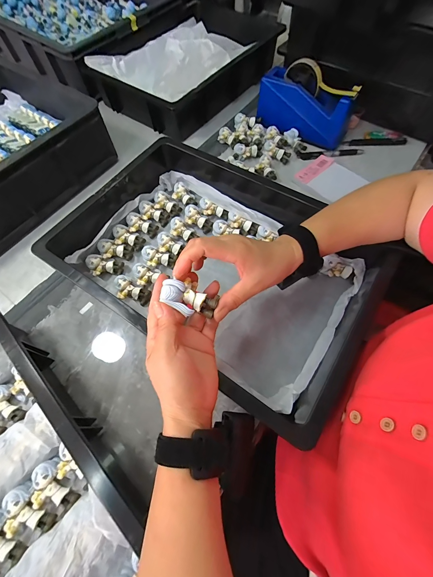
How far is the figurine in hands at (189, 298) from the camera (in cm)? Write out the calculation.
Endpoints: (162, 284), (215, 309)
Real size ≈ 6.3 cm
Size in pixels = √((215 - 162)² + (309 - 284)²) = 59 px
Focal length ≈ 260 px
Distance from the camera = focal length × real size / size in pixels = 260 × 6.3 / 59 = 27.8 cm
